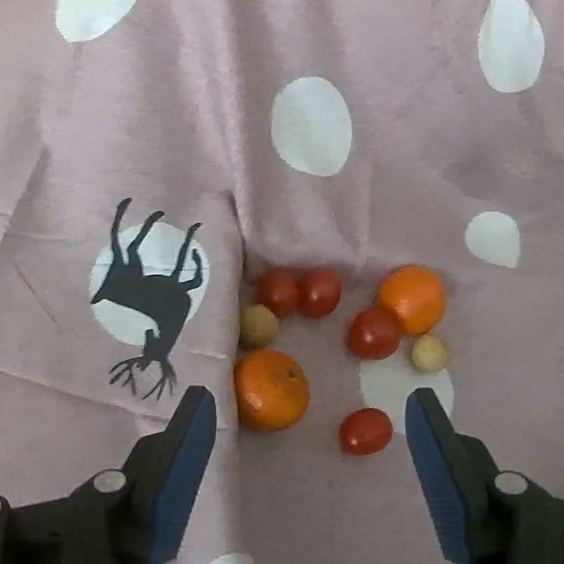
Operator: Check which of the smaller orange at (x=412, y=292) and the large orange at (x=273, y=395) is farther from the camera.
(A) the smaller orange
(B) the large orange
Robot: A
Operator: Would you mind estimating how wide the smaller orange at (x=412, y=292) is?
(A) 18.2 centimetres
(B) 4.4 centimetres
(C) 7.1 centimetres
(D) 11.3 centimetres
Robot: B
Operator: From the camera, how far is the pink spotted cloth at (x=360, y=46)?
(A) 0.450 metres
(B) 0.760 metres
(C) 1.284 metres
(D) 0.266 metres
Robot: D
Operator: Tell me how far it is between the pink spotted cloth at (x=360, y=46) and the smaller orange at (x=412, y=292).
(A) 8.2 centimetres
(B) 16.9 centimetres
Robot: B
